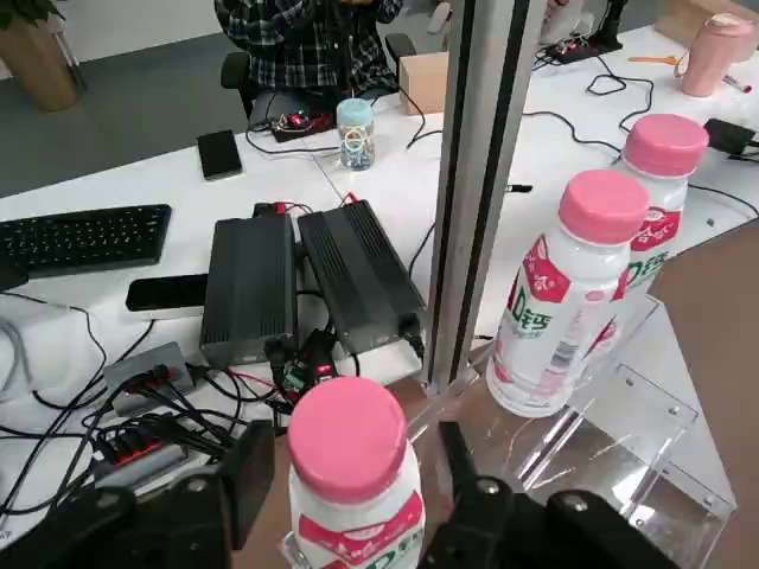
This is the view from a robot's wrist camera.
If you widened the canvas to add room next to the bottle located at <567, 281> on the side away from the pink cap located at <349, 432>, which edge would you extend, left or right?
right
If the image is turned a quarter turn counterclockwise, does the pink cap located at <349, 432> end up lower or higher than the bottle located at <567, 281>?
lower
